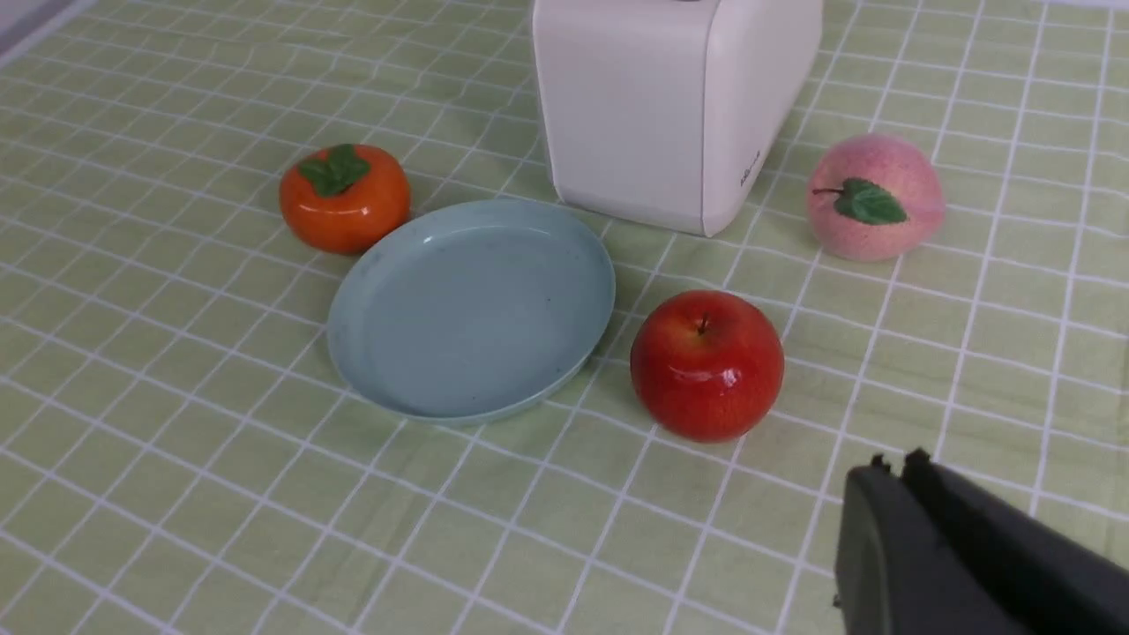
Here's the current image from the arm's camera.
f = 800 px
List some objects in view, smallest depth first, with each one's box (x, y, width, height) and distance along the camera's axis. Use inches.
1. red apple: [630, 290, 154, 153]; 15.5 in
2. white box: [531, 0, 292, 236]; 17.3 in
3. pink peach: [807, 133, 139, 129]; 18.0 in
4. gray plate: [328, 199, 287, 226]; 20.8 in
5. orange persimmon: [279, 144, 132, 111]; 21.5 in

